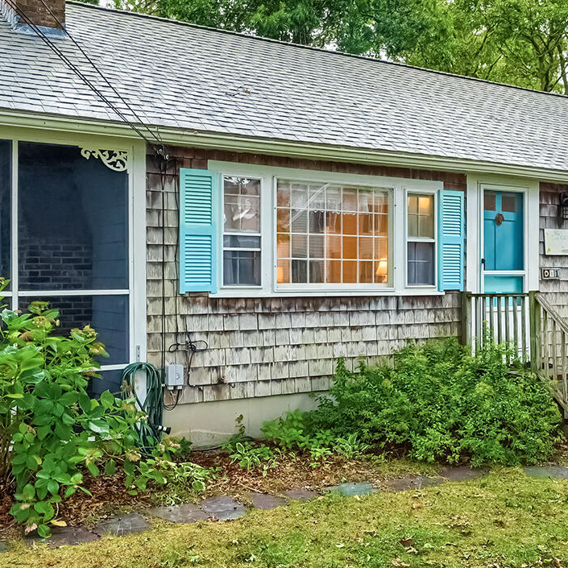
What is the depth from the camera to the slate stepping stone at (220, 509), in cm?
550.4
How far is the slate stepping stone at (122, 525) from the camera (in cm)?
509.8
